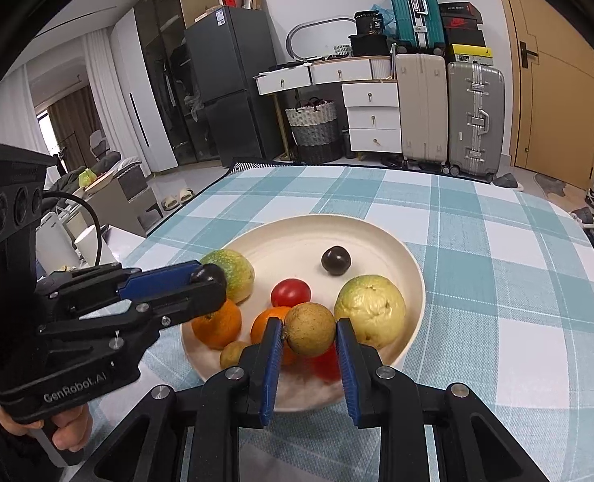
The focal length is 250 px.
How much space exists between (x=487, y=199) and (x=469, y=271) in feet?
0.560

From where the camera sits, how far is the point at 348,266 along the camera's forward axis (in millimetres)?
217

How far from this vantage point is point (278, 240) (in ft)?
0.901

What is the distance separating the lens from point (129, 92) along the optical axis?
2.210 metres

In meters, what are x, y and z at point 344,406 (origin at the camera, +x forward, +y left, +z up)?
(0.133, -0.030, -0.106)

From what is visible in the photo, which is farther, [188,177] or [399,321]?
[188,177]

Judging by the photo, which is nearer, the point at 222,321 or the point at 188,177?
the point at 222,321

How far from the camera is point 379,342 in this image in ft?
0.442

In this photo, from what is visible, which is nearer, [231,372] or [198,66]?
[231,372]

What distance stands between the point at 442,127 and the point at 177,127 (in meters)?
2.534

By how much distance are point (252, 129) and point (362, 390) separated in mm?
2021

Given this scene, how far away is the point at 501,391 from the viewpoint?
10.1cm

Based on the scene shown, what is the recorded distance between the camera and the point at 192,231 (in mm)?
376

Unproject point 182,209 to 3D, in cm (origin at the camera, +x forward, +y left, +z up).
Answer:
(46.9, 23.5, 6.8)

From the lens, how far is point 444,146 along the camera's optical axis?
1276 millimetres

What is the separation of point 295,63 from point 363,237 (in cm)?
176.9

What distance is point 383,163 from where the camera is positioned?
64.48 inches

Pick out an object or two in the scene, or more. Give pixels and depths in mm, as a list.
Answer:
- round brown fruit (310, 330): 111 mm
